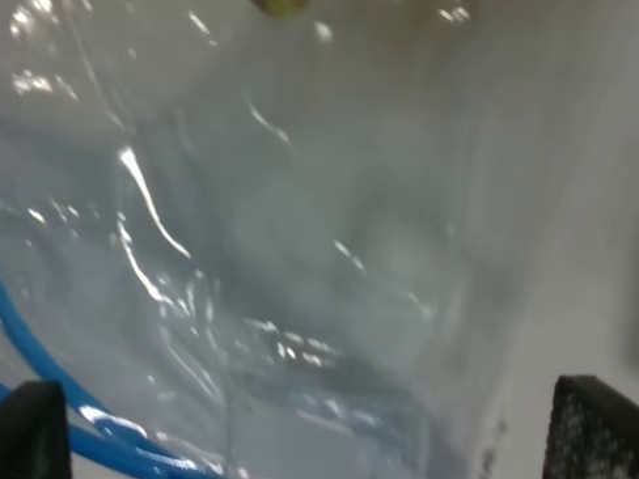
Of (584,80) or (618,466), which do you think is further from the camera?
(584,80)

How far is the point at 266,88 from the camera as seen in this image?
0.634 ft

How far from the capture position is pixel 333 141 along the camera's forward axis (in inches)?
7.39

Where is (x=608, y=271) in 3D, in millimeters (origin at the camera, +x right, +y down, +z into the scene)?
(55, 6, 155)

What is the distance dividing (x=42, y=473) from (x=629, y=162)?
113 millimetres

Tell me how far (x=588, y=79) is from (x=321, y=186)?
0.066 m

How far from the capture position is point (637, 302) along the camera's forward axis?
0.153 m

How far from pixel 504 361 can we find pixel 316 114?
0.230 ft

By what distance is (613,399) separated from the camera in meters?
0.112

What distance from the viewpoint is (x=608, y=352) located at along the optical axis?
15.7 centimetres

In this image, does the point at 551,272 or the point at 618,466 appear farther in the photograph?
the point at 551,272

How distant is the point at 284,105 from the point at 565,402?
102mm

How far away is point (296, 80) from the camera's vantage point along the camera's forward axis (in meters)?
0.188

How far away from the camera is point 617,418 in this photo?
106 mm

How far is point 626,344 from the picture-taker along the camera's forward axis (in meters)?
0.155

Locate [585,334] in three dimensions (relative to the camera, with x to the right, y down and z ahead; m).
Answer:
(0.052, 0.018, 0.159)

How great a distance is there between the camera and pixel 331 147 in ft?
0.617

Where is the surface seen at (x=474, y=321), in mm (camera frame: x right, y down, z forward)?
(33, 18, 173)

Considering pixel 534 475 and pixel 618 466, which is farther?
pixel 534 475

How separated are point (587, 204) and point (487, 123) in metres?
0.026
